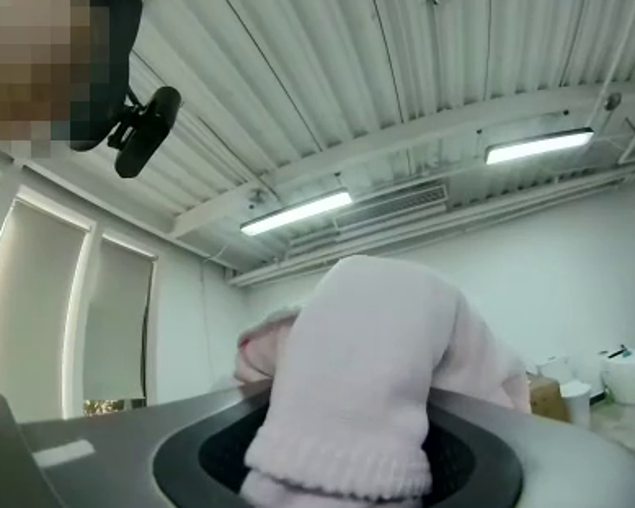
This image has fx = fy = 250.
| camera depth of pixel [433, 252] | 2.89 m |
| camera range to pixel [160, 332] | 2.39 m |
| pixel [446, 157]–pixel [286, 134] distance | 1.54 m |
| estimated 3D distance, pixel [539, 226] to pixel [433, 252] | 1.45 m |
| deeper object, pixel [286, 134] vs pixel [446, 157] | Pixel [446, 157] |
